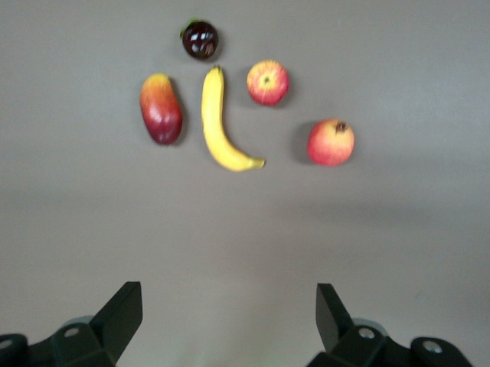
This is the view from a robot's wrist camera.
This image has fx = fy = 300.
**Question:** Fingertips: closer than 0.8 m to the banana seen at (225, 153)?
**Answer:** yes

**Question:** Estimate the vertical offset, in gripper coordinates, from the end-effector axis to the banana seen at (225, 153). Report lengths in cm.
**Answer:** For the arm to point straight at the banana seen at (225, 153), its up/down shift in the gripper's frame is 8.9 cm up.

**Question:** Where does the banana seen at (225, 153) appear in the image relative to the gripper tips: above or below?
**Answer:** The banana seen at (225, 153) appears above the gripper tips in the image.

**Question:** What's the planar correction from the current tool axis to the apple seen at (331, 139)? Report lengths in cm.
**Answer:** To line the gripper up with the apple seen at (331, 139) in its own frame, it should move 14.3 cm right and 11.0 cm up.

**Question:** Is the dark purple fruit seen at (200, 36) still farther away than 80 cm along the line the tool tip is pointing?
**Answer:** no

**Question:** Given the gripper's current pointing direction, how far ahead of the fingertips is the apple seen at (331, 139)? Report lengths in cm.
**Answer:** Roughly 31.9 cm.

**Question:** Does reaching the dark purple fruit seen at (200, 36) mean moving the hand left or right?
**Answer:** For the dark purple fruit seen at (200, 36), it's left.

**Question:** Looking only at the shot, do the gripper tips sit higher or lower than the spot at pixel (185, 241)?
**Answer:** In the shot, the gripper tips appear lower than the spot at pixel (185, 241).

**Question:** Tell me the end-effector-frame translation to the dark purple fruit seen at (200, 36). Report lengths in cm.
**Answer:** The TCP reaches the dark purple fruit seen at (200, 36) after a tool-frame translation of 6.6 cm left, 27.6 cm up and 33.4 cm forward.

